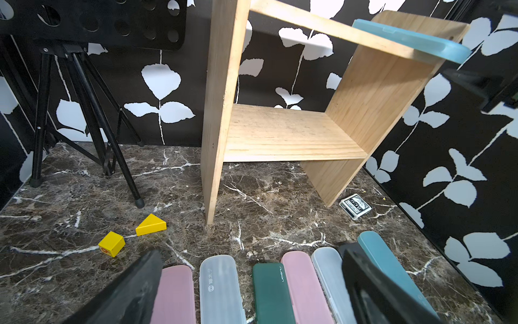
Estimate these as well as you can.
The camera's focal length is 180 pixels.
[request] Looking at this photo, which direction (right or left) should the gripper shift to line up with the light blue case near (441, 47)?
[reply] Right.
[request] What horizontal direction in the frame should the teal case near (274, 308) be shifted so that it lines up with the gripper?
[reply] Left.
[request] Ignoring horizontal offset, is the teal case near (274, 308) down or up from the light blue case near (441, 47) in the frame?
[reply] Down.
